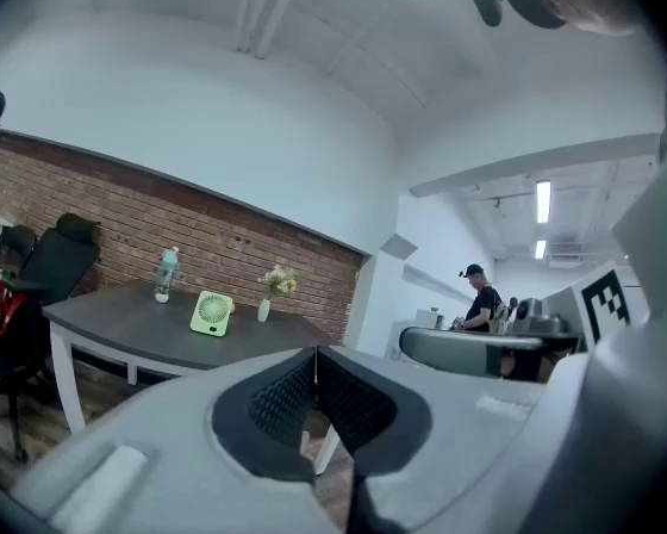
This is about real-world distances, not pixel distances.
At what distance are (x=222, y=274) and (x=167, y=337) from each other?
74.0 cm

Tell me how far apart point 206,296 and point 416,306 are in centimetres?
248.9

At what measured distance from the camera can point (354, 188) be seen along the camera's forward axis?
5.030 ft

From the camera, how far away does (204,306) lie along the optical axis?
59.1cm

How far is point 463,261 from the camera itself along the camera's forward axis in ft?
10.267

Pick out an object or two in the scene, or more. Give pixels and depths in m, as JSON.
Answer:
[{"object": "fan", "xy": [212, 315], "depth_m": 0.596}]

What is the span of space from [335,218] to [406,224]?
707 mm

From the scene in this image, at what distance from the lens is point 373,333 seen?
164.6 cm

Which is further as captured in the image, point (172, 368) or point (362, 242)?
point (362, 242)

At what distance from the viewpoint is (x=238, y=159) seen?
98.1 centimetres

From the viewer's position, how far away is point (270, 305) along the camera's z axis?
1.294 meters

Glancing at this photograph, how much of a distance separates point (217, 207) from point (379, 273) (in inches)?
56.52

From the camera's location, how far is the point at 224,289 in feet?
3.615

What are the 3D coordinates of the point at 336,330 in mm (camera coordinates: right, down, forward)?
(32, 599, 1646)

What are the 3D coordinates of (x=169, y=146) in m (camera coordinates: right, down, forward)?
(-1.008, -0.751, 0.718)

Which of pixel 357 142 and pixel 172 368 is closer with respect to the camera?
pixel 172 368

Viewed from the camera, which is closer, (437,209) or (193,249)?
(193,249)

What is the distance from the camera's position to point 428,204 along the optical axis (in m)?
2.319
